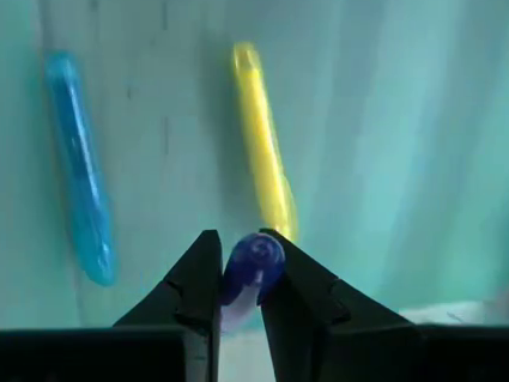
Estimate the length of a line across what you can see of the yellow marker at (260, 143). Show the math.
Real size ≈ 1.3 cm
Endpoints: (245, 147), (276, 140)
Apparent size = √((276 − 245)² + (147 − 140)²) = 32 px
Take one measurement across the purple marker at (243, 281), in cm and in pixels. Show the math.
Real size ≈ 1.0 cm
Endpoints: (226, 268), (264, 297)
Apparent size = √((264 − 226)² + (297 − 268)²) = 48 px
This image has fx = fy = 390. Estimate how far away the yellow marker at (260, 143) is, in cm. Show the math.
Depth = focal length × real size / apparent size = 390 × 1.3 / 32 = 15.8 cm
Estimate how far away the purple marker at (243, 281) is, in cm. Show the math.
Depth = focal length × real size / apparent size = 390 × 1.0 / 48 = 8.1 cm
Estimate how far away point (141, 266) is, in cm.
16.9
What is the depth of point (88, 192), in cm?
14.6
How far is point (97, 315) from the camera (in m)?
0.174
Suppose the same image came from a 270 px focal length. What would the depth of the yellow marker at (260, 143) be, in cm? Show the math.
Depth = focal length × real size / apparent size = 270 × 1.3 / 32 = 11.0 cm
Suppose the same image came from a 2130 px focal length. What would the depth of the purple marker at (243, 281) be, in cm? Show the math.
Depth = focal length × real size / apparent size = 2130 × 1.0 / 48 = 44.4 cm
